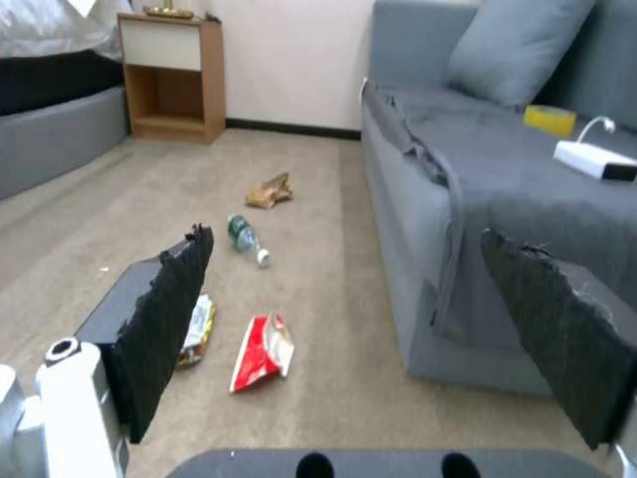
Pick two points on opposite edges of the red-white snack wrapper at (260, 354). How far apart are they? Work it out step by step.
Real span ≈ 9.8 cm
Edge pixels: (240, 349), (289, 363)
Apparent span = sqrt((289 - 240)^2 + (363 - 349)^2) = 51 px
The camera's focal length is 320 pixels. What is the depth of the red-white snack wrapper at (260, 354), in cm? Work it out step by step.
Depth = focal length * real span / apparent span = 320 * 9.8 / 51 = 61.5 cm
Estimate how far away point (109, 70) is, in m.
1.535
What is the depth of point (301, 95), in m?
1.900
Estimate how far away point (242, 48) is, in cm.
183.0
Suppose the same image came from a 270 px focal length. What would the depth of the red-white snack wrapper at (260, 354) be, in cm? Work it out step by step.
Depth = focal length * real span / apparent span = 270 * 9.8 / 51 = 51.9 cm
